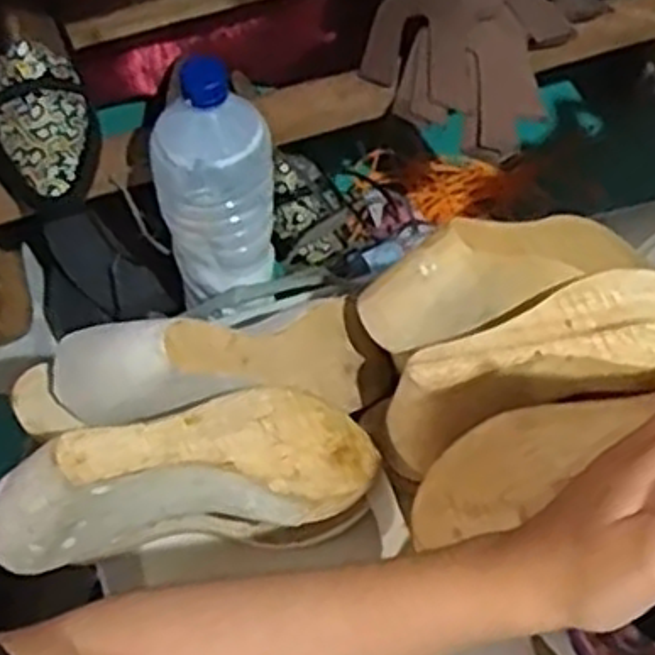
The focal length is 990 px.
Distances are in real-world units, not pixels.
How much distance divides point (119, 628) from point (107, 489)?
11.5cm

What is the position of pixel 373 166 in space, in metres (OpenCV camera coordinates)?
(0.045, -0.157, 0.971)

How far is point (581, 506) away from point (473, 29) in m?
0.507

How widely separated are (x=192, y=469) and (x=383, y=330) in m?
0.163

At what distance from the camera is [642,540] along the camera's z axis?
14.35 inches

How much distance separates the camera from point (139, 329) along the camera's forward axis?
573 millimetres

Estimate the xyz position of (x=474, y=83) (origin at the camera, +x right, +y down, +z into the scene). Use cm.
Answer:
(11.7, -19.4, 79.4)

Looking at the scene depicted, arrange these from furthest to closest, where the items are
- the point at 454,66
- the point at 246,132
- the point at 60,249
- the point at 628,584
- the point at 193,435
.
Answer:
the point at 60,249, the point at 454,66, the point at 246,132, the point at 193,435, the point at 628,584

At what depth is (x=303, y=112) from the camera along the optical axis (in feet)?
2.589

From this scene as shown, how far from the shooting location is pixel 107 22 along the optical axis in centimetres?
84.7

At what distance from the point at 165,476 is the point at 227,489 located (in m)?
0.040

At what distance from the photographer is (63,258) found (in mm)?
883

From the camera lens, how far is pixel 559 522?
0.398 metres

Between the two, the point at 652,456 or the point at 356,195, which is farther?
the point at 356,195

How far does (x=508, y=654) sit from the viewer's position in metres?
0.613

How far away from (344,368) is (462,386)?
3.66 inches

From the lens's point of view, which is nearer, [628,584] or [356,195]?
[628,584]

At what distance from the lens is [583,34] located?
0.836m

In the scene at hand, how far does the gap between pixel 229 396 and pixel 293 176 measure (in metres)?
0.398

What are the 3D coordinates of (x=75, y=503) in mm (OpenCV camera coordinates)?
(-129, 90, 505)

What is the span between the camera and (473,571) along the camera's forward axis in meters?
0.398

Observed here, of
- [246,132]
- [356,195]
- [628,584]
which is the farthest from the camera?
[356,195]

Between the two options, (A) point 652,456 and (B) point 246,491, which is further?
(B) point 246,491
